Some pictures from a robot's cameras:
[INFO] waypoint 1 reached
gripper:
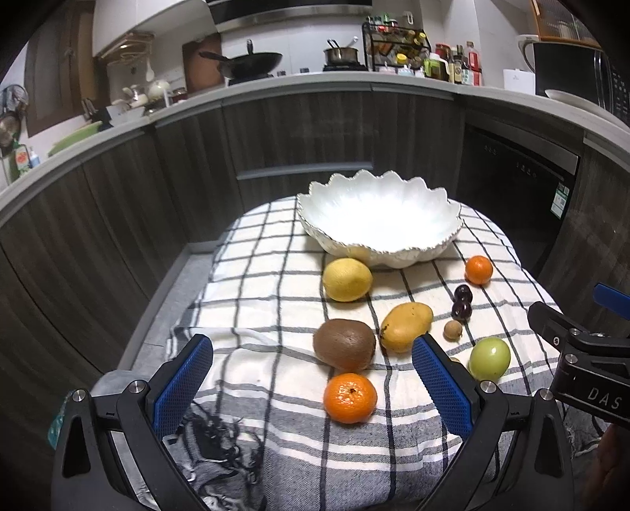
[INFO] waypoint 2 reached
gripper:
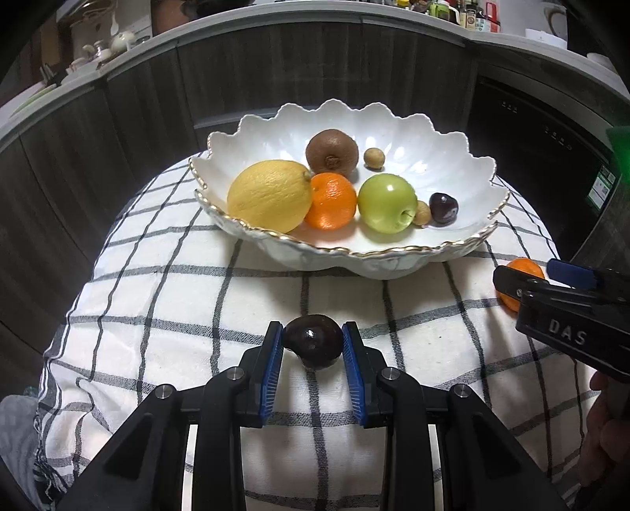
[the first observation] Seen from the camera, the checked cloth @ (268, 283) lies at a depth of 35.0cm.
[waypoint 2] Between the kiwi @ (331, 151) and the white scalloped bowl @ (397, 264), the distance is 15.1cm.
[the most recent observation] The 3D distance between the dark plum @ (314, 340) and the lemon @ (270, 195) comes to 8.7cm.
